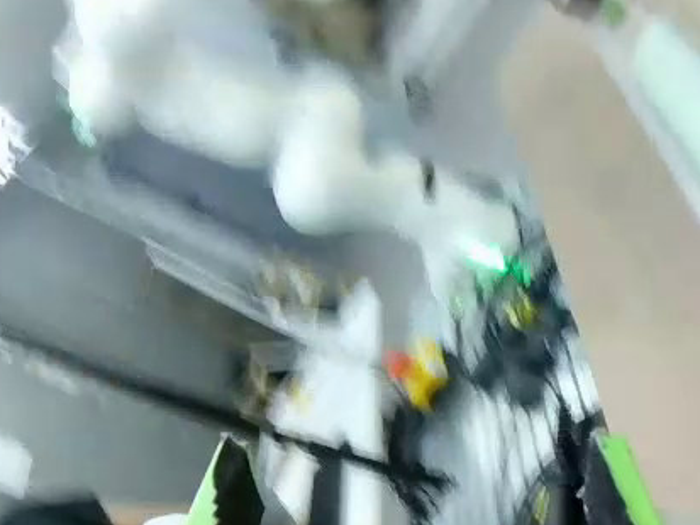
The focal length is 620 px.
Input: From the camera's point of view, is the spot at pixel <529, 234> more than 0.4 m away? True or false?
Output: True
Input: From the camera's point of view, is the spot at pixel <404, 53> more than 6 m away? True or false?
Output: False
Input: From the camera's point of view, is the spot at pixel <317, 121> more than 1.6 m away? True or false?
Output: False
Input: From the camera's point of view, is the spot at pixel <226, 380> more than 8 m away? True or false?
Output: False
Input: From the camera's point of view, is the spot at pixel <483, 38> more than 7 m away? True or false?
Output: False
Input: From the camera's point of view, is the spot at pixel <448, 11> more than 2 m away? True or false?
Output: True
